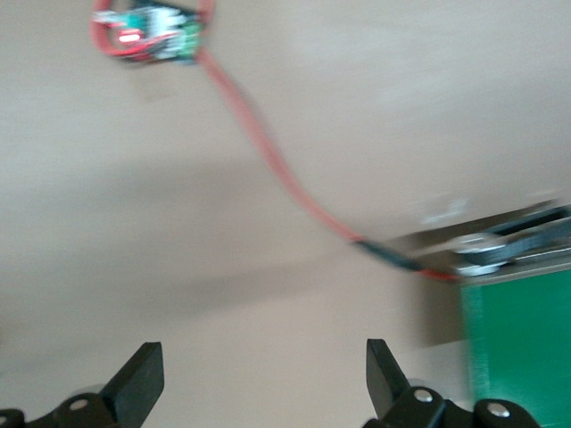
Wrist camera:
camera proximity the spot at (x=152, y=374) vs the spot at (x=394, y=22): The spot at (x=152, y=374)
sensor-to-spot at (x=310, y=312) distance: 31.2 cm
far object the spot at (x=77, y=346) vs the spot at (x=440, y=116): The spot at (x=77, y=346)
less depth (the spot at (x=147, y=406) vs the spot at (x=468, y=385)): The spot at (x=147, y=406)
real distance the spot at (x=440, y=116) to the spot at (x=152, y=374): 25.9 cm
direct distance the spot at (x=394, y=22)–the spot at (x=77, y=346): 37.9 cm
